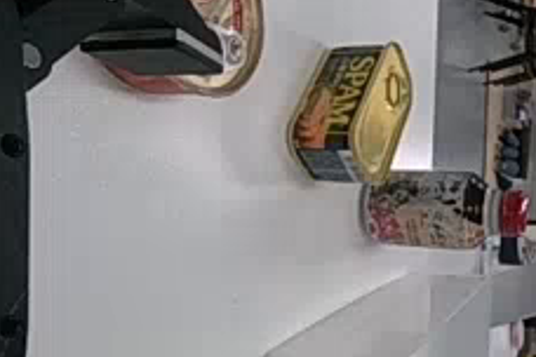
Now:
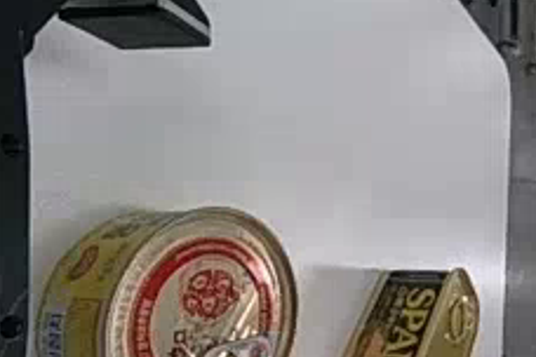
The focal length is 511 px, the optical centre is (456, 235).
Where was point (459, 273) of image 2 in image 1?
[394, 48]
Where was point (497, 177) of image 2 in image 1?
[427, 2]
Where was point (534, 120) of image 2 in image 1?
[464, 3]
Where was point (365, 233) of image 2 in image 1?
[310, 7]
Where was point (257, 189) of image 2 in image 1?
out of view
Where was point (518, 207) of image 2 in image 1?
[447, 95]
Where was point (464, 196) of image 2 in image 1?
[396, 8]
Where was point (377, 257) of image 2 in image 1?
[321, 33]
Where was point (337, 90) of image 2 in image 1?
out of view
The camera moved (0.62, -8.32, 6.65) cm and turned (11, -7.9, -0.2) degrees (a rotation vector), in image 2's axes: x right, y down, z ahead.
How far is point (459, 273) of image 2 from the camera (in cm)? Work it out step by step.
Match in image 1: (394, 48)
Lens distortion: small
Without the rotation = (394, 48) rotated by (-11, 7.9, 0.2) degrees = (467, 154)
Disparity in y = 154 - 273 = -119 px
Pixels from centre = 154 - 235 = -81 px
Depth = (focal length * move down - pixels from centre * move ahead) / disparity = (511 * (-8.32) - (-81) * 6.65) / (-119) = (-4251.52 - (-538.65)) / (-119) = -3712.87 / (-119) = 31.2 cm
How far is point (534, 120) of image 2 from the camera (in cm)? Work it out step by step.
Match in image 1: (464, 3)
Lens distortion: small
Without the rotation = (464, 3) rotated by (-11, 7.9, 0.2) degrees = (533, 111)
Disparity in y = 111 - 120 = -9 px, too small to triangulate
Depth by eye ~ 367.7 cm
